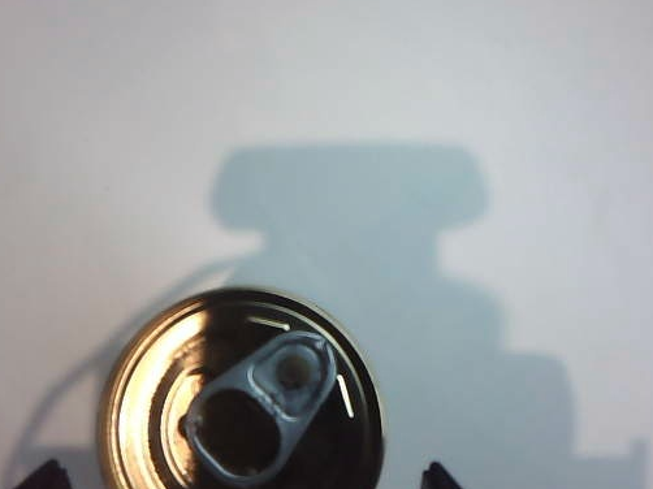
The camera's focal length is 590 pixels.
What depth would a depth sensor at the camera report for the point at (27, 396) (centimeters)? A rough figure will do.
Answer:
18 cm
Next, the distance between the point at (290, 133) and the point at (394, 392). (in centimeters) A rough figure will do.
Answer:
9 cm
distance from camera to the point at (99, 31) (centimeters)? A rough figure will do.
Answer:
20 cm
How far does the point at (290, 133) lie from the point of view of this shot (centimeters)? A rough figure will do.
Answer:
19 cm
What's the z-distance of the point at (394, 392) from the camera (centimeters)? A rough figure will do.
Answer:
18 cm
Give me the depth of the point at (168, 246). (in centimeters) A rough figure will do.
Answer:
19 cm
How far into the scene is the point at (178, 99), counting from the camera (centimeters)? A rough figure will do.
Answer:
19 cm
